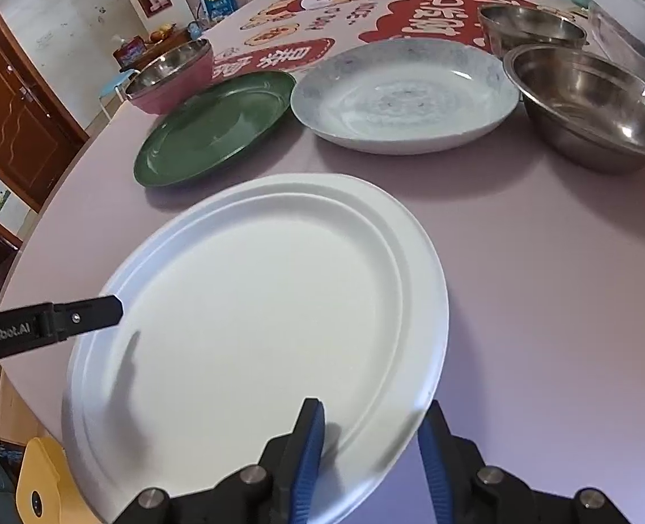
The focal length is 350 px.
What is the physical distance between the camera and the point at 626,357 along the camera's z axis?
121 millimetres

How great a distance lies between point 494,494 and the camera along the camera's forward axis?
0.183 feet

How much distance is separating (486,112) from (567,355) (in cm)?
18.8

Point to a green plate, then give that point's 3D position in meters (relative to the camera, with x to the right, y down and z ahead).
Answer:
(211, 127), at (-0.114, -0.138, 0.321)

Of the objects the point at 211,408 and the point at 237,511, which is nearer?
the point at 237,511

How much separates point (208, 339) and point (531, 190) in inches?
8.40

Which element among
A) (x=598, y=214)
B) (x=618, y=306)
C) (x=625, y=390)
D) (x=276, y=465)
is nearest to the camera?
(x=276, y=465)

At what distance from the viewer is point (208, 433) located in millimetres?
145

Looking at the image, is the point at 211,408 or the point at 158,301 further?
the point at 158,301

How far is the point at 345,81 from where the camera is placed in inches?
11.40

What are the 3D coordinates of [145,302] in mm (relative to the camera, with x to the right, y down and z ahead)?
(-116, 22, 205)

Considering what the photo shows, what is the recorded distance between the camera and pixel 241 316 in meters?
0.178

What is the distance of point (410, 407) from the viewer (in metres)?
0.102

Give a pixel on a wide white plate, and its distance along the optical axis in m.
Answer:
(262,326), 0.170 m

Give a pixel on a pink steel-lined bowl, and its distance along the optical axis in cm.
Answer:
(171, 76), 32.1 cm

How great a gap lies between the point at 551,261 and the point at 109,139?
0.575m

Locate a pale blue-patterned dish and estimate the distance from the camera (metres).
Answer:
(403, 93), 0.268 metres

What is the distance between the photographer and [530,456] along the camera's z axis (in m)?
0.116

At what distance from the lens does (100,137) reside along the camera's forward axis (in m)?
0.471

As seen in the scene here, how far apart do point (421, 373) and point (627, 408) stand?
0.118 metres

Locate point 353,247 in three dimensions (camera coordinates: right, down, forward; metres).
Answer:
(0.016, -0.007, 0.174)
